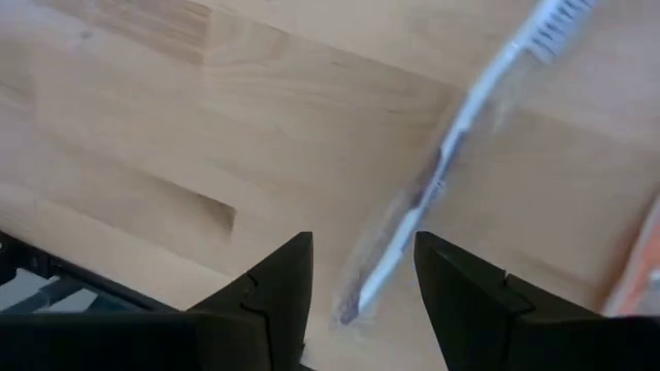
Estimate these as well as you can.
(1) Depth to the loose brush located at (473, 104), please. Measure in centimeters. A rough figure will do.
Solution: 14
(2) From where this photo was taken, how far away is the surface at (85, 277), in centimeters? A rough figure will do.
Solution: 23
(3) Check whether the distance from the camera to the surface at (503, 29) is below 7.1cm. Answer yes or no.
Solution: No
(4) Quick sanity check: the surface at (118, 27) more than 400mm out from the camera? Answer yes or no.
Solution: No
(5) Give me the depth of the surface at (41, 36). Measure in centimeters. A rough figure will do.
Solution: 18
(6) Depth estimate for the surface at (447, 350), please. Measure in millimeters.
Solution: 83
